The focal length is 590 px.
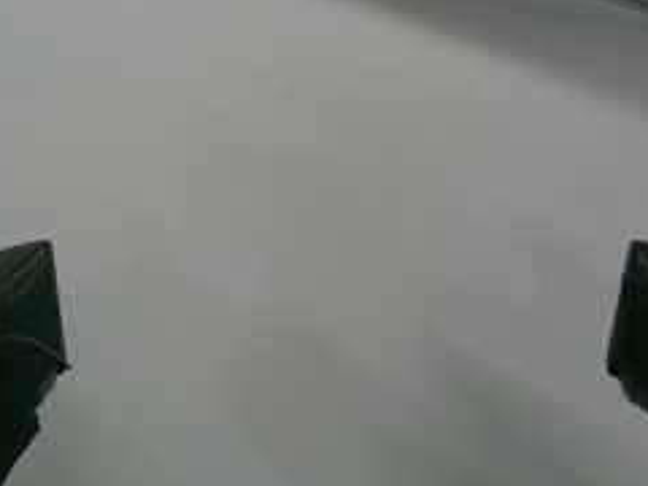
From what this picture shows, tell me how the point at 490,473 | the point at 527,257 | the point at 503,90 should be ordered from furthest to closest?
the point at 503,90 > the point at 527,257 > the point at 490,473

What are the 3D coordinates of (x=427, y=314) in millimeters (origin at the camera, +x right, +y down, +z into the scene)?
(24, 16, 138)

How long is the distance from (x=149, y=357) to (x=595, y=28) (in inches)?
6.27

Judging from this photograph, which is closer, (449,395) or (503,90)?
(449,395)

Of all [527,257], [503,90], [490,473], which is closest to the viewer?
[490,473]

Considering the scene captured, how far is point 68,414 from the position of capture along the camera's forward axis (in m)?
0.127

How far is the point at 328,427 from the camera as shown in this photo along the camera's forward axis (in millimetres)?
126

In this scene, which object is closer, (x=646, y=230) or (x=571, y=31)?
(x=646, y=230)

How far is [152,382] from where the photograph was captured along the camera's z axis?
0.429 ft

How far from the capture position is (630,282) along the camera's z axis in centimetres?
8.7

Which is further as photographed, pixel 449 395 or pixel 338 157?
pixel 338 157

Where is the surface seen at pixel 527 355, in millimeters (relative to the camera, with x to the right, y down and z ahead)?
(44, 25, 133)

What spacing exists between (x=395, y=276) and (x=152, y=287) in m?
0.059

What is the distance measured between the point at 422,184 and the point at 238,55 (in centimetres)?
7.2

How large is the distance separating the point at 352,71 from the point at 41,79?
97 mm

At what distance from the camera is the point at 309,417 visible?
127 millimetres

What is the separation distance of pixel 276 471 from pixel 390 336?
0.038m

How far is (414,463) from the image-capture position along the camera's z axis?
122mm

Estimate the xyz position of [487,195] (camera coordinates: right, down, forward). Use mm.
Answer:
(41, -12, 153)

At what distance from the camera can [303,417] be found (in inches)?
4.99

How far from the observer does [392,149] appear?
0.526 ft

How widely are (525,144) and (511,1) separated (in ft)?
0.186

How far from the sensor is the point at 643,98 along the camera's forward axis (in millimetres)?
167
